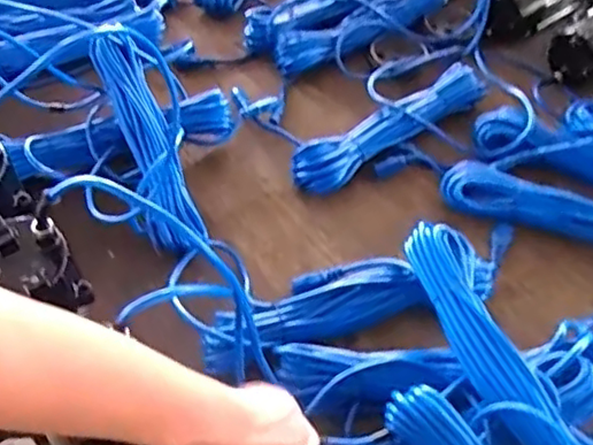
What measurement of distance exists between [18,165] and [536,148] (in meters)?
0.712

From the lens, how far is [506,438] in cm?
71.4

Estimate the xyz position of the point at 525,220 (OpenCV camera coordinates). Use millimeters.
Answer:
(294, -4, 932)

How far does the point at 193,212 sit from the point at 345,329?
0.779 feet

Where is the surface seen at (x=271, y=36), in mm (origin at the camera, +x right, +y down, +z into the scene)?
(-42, -304, 1120)

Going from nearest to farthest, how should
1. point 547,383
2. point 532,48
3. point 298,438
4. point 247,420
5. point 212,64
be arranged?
point 247,420
point 298,438
point 547,383
point 212,64
point 532,48

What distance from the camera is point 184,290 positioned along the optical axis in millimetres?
499

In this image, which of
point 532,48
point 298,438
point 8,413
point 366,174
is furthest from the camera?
point 532,48

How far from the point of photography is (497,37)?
1225 millimetres

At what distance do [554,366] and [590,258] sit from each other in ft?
0.804

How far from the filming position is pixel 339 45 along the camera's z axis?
1.135 meters

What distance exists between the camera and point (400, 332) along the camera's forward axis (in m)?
0.826

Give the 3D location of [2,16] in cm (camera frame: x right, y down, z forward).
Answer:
(-45.2, -31.7, 101.4)

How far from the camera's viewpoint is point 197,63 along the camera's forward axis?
3.711 feet

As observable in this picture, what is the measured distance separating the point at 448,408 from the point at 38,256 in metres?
0.407

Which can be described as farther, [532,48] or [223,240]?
[532,48]

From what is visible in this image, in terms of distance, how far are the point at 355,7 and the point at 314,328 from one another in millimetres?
629

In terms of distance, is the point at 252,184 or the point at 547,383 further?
the point at 252,184

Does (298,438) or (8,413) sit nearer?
(8,413)

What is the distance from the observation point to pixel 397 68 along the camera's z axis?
3.621ft

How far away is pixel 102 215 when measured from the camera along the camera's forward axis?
83.6 cm

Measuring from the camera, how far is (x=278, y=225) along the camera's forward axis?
3.010 feet

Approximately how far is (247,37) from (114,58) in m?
0.277
